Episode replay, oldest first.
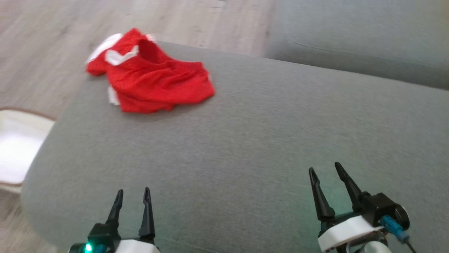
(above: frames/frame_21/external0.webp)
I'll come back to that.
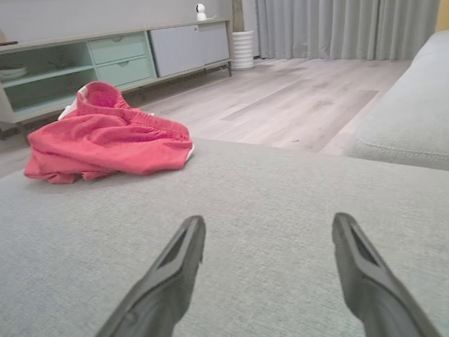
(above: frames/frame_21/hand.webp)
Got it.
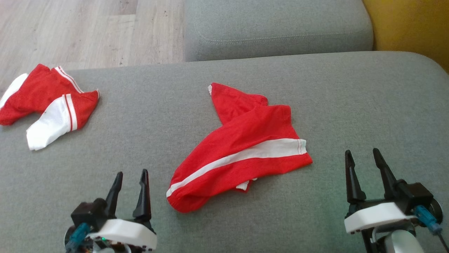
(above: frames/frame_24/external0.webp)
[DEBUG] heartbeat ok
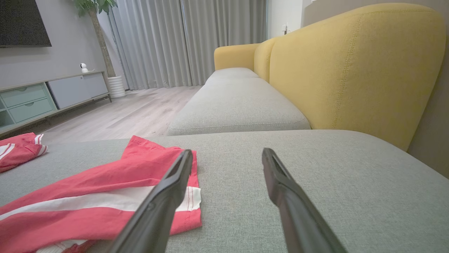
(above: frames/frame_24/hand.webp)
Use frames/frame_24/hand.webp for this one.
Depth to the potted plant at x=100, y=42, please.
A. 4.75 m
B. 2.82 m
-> B
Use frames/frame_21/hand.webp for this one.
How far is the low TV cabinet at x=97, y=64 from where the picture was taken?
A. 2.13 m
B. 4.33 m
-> A
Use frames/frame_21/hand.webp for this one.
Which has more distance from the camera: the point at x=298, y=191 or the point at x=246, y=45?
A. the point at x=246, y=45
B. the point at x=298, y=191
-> A
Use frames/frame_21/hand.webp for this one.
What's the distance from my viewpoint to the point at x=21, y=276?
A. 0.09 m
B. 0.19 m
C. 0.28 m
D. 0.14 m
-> C
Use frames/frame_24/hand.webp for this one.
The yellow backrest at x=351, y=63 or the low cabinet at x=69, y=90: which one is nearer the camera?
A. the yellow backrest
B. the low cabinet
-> A
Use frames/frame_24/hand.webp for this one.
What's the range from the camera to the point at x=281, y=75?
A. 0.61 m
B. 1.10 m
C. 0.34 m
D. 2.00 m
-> B
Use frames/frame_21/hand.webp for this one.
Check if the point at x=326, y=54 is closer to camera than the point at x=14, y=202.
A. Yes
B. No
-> B
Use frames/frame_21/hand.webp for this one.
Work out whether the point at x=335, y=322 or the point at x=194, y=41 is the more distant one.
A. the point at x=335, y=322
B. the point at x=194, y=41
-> B
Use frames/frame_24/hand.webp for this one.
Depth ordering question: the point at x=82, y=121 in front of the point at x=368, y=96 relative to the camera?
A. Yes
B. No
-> B
